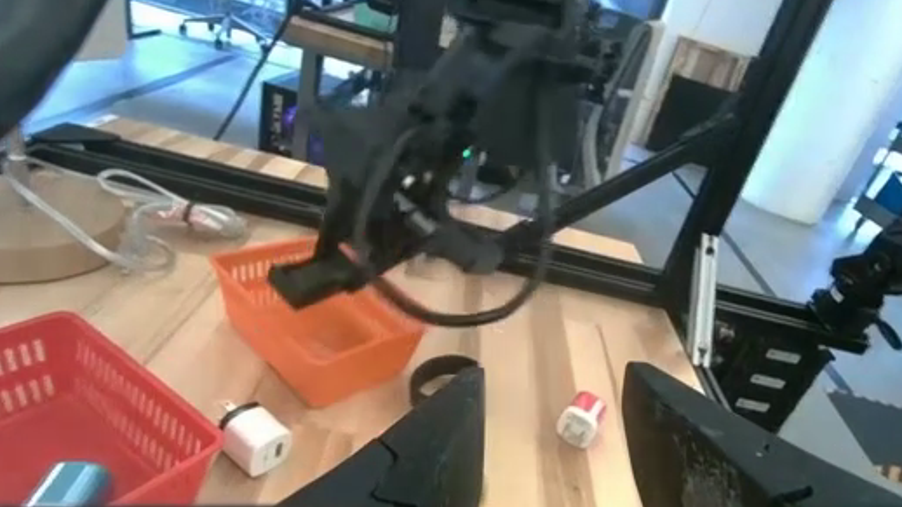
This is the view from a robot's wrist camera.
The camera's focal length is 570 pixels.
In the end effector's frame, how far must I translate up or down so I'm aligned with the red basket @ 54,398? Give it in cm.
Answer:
Go 12.9 cm down.
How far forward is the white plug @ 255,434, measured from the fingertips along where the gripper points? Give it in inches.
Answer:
7.6 in along the approach axis.
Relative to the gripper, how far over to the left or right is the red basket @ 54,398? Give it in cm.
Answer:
29.7 cm left, roughly.
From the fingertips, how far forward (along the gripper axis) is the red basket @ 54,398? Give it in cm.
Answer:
21.0 cm forward.
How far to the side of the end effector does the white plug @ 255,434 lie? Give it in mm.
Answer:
Close to 165 mm left.
